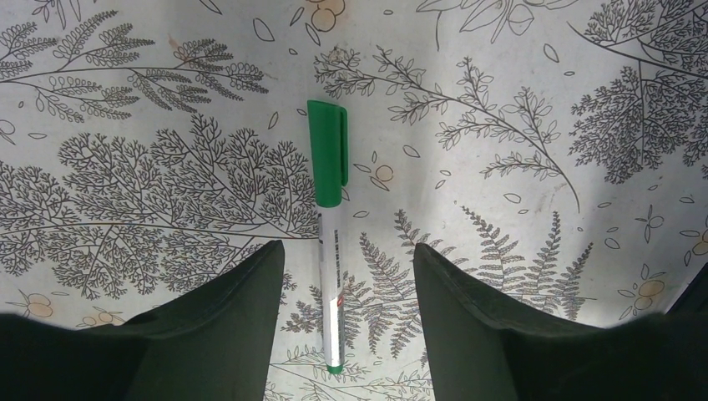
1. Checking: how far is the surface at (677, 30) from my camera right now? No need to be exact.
roughly 130 millimetres
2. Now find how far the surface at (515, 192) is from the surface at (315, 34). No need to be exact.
roughly 105 millimetres
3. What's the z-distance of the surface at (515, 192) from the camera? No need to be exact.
roughly 157 millimetres
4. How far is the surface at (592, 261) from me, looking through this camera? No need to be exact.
roughly 175 millimetres
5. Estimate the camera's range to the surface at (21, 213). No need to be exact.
roughly 153 millimetres
